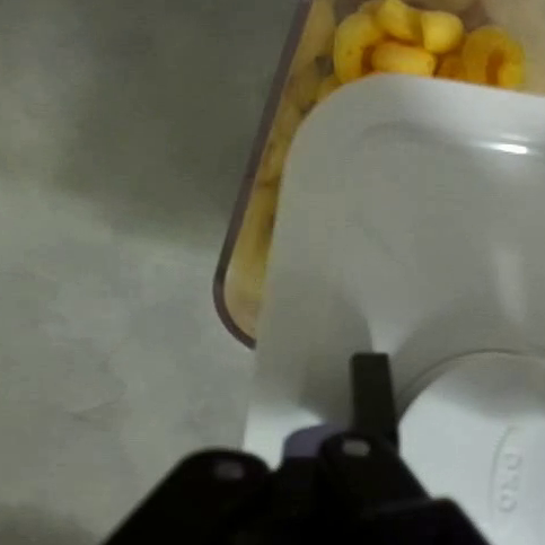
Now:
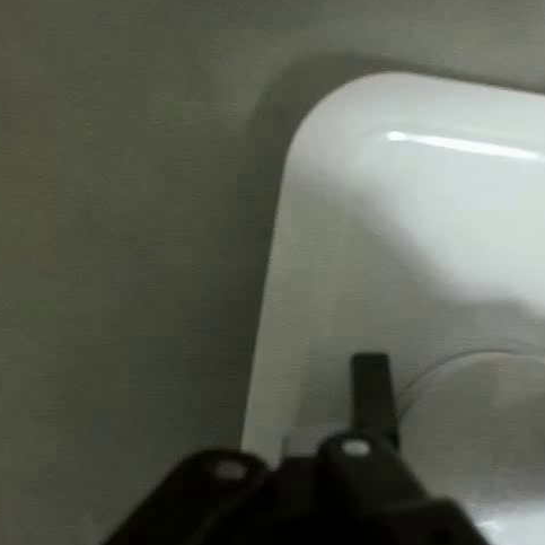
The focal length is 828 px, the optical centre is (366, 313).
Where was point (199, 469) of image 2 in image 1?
on the gripper
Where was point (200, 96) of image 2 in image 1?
out of view
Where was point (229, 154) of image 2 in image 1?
out of view
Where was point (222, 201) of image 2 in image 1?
out of view
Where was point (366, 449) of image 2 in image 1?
on the gripper
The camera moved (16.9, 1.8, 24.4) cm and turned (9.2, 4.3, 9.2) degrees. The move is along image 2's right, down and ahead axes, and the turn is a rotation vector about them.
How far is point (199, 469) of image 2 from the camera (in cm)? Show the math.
Match in image 1: it moves with the camera, so can't triangulate
Depth by eye ~ 11.6 cm
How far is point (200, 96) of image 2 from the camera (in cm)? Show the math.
Match in image 1: out of view, so can't triangulate
Depth by eye ~ 20.5 cm
